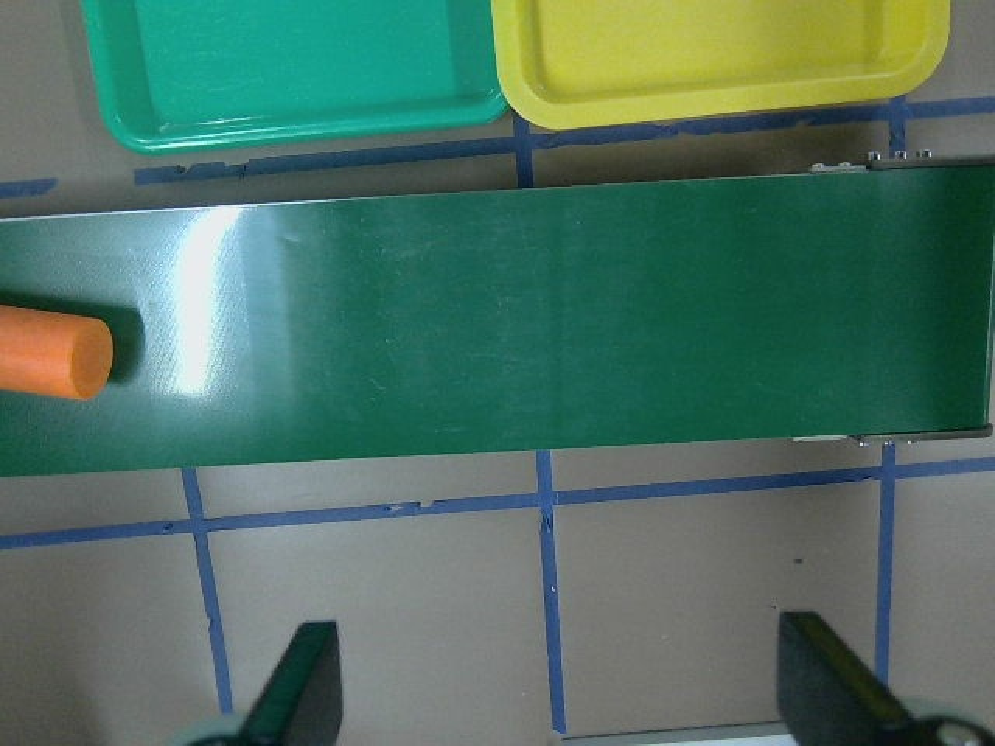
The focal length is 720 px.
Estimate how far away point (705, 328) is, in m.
0.409
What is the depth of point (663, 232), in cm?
39.9
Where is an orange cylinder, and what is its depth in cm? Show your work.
Pixel: (53, 353)
Endpoints: (47, 395), (59, 314)
Span in pixels = sqrt((59 - 47)**2 + (395 - 314)**2) = 82 px
Real span ~ 4.5 cm
Distance from the camera = focal length * real span / span in pixels = 720 * 4.5 / 82 = 39.5 cm
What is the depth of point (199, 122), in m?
0.453
